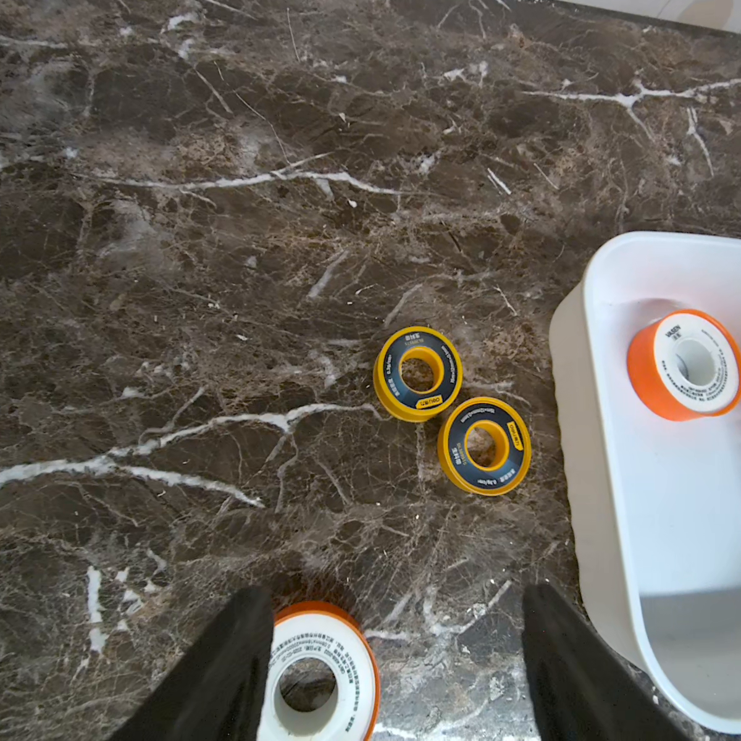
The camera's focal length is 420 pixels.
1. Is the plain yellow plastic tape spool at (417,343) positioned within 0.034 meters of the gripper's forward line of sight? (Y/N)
Y
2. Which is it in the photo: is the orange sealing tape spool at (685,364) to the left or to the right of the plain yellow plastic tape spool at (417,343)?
Right
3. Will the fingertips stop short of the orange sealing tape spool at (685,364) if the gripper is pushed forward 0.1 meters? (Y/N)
Y
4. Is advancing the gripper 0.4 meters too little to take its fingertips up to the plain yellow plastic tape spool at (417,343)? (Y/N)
N
